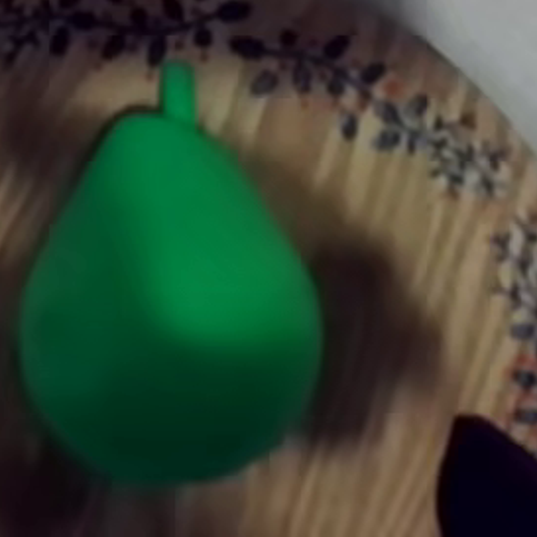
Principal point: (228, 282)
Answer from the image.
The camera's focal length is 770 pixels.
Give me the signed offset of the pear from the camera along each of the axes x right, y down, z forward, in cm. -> (-1.0, 0.5, 13.8)
